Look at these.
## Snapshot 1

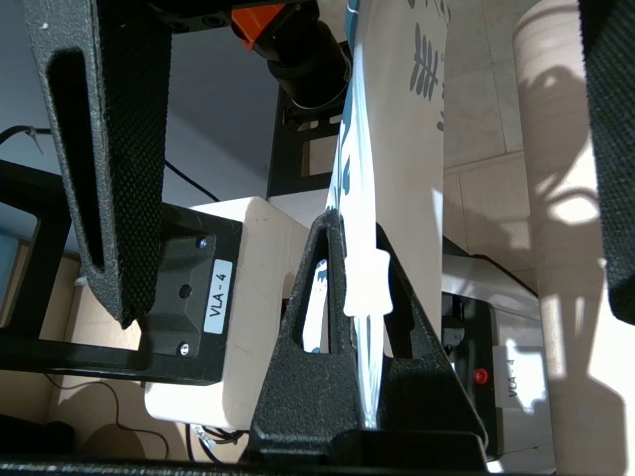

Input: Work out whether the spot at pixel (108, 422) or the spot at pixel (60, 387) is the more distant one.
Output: The spot at pixel (60, 387).
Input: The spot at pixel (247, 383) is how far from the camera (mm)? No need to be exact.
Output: About 238 millimetres.
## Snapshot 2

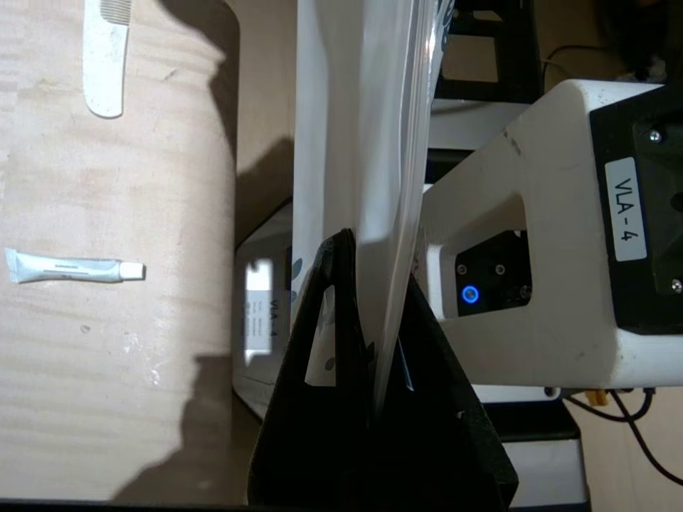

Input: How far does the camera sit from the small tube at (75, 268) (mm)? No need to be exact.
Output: About 253 millimetres.
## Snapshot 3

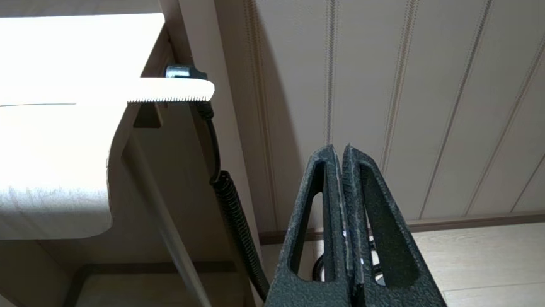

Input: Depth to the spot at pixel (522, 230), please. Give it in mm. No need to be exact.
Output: About 1002 millimetres.
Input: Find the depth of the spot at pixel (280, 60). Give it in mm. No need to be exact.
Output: About 655 millimetres.
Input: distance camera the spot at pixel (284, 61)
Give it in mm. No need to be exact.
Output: About 658 millimetres.
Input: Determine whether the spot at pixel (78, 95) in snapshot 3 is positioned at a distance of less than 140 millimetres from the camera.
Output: Nope.
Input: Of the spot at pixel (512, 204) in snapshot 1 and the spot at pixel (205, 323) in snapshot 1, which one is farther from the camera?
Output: The spot at pixel (512, 204) in snapshot 1.
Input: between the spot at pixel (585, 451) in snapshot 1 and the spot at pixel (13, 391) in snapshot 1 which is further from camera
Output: The spot at pixel (13, 391) in snapshot 1.
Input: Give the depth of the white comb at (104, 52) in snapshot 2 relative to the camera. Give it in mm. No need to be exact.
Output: About 286 millimetres.
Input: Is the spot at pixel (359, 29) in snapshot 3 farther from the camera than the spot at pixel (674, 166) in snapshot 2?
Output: Yep.
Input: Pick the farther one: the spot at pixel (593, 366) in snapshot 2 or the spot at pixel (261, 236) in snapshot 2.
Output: The spot at pixel (261, 236) in snapshot 2.
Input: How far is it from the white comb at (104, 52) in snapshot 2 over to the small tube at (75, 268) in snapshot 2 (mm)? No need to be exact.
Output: About 140 millimetres.
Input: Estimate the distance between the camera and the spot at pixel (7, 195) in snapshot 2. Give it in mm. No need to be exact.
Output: About 257 millimetres.
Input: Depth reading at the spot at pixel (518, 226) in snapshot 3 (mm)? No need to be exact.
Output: About 1010 millimetres.
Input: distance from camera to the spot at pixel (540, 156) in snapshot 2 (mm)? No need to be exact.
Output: About 230 millimetres.
